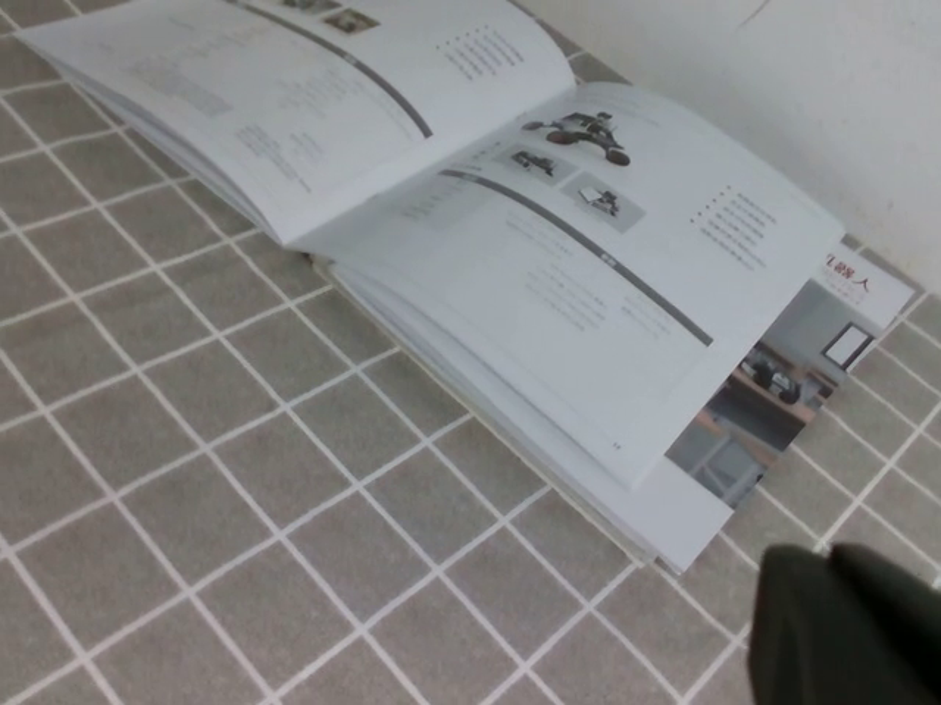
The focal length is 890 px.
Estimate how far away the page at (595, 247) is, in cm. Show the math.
Physical size ~ 18.5 cm
Edges: (472, 152), (739, 359)
Size in pixels = sqrt((739 - 472)**2 + (359 - 152)**2) = 338 px
Depth = focal length * physical size / size in pixels = 890 * 18.5 / 338 = 48.7 cm
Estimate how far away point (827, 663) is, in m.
0.085
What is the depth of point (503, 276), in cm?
42.7
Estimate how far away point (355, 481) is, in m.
0.361
